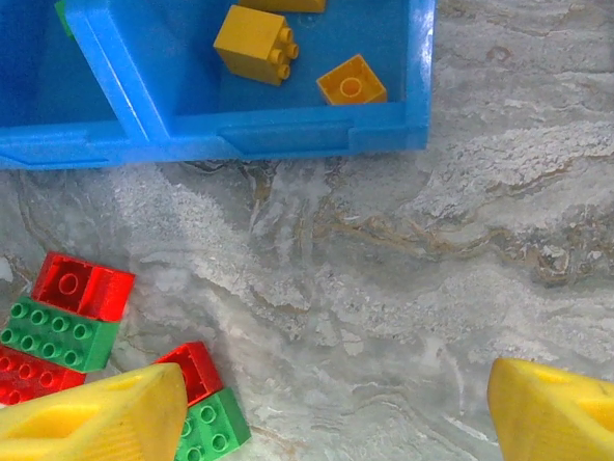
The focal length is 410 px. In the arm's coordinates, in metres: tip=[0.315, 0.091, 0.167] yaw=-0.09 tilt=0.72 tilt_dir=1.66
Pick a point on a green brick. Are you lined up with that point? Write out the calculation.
Green brick: at (65, 339)
Going straight down, the gripper lands at: (378, 353)
Offset right in the picture ≈ -0.189 m
Offset up in the picture ≈ 0.011 m
Picture right, in the arm's axes = (cos(yaw), sin(yaw)) = (cos(-0.09), sin(-0.09)) = (0.996, -0.090)
Picture up, in the arm's axes = (-sin(yaw), cos(yaw)) = (0.090, 0.996)
Move = offset right × picture right + offset up × picture up = -0.189 × (0.996, -0.090) + 0.011 × (0.090, 0.996) = (-0.187, 0.028) m
Target = tip + move = (0.315, 0.091) + (-0.187, 0.028) = (0.128, 0.119) m
Distance to move = √((-0.187)² + 0.028²) = 0.189 m
Lined up (within 0.02 m)? 0.189 ≥ 0.02, so no
